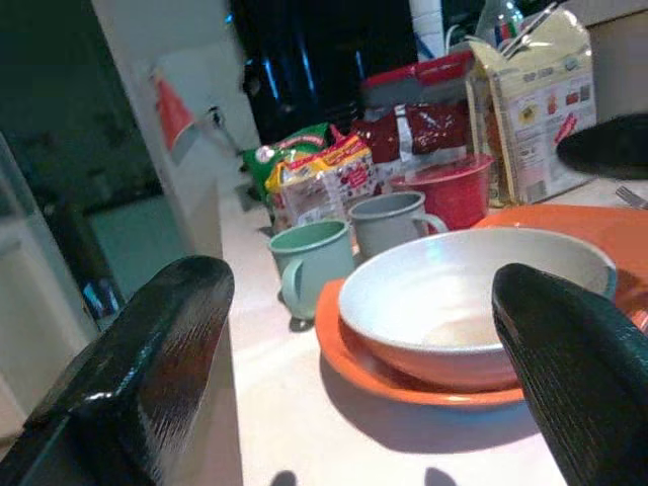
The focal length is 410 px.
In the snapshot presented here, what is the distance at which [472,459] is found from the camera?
8.37 inches

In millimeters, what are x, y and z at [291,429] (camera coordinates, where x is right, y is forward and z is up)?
(-24, 270, -123)

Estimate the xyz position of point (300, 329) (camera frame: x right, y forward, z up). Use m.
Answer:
(-0.026, 0.390, -0.082)

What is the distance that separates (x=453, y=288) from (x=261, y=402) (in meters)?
0.17

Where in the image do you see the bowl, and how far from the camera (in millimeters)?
(456,314), 312 millimeters

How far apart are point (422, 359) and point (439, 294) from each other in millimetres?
125

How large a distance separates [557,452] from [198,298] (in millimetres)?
72

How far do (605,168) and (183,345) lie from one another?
0.19 meters

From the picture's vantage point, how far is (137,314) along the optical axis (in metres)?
0.07

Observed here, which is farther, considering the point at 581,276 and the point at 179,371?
the point at 581,276

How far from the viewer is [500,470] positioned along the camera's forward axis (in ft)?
0.66

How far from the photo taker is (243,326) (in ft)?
1.40

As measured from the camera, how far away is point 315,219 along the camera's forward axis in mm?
547

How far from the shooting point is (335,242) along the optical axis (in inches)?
15.01

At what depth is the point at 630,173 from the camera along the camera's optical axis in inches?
6.87

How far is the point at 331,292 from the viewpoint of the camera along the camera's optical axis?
31.3 centimetres

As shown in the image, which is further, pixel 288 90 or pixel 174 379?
pixel 288 90

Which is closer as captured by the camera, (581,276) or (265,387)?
(581,276)
